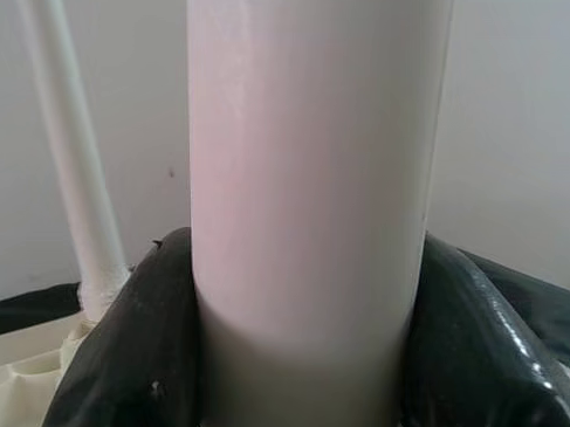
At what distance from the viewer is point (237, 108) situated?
2.40 inches

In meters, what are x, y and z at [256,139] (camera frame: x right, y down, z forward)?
(-0.004, -0.009, 0.060)

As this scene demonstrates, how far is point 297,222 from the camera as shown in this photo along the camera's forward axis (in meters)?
0.061

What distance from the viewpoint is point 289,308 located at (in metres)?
0.063

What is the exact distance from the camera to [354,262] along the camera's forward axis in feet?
0.205

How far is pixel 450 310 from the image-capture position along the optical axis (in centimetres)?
6.7

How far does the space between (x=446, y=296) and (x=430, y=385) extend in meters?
0.012

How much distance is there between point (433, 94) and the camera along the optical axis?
0.065 meters

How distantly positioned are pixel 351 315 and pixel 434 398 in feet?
0.051

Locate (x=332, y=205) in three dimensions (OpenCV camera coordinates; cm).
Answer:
(0.6, -0.1, 6.1)

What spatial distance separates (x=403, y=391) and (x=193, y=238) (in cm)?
4.0

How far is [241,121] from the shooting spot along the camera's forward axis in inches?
2.40

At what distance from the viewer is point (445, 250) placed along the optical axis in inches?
3.00

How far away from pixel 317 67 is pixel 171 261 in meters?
0.037

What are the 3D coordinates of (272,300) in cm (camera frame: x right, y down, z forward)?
(-0.2, 1.2, 6.3)

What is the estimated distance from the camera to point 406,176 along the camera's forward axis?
0.064 metres

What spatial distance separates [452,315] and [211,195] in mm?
37
